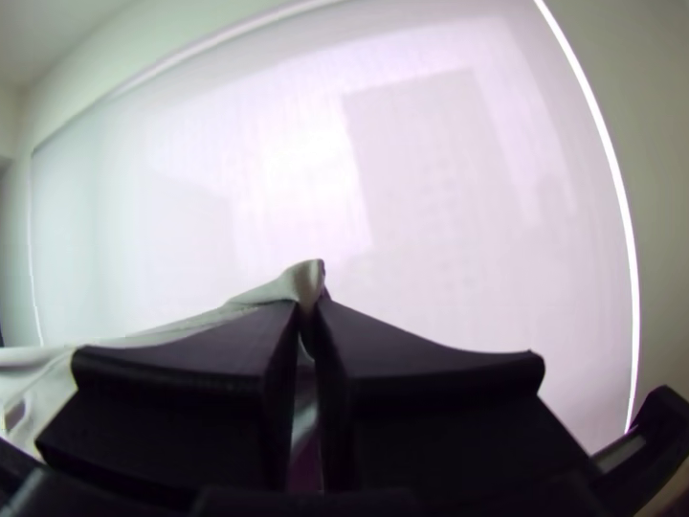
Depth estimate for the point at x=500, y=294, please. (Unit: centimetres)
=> 59.3 cm
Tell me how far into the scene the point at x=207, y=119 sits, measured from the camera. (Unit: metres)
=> 0.685 m
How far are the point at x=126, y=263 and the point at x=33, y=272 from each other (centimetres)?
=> 63.5 cm
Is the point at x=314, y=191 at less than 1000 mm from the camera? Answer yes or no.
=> yes
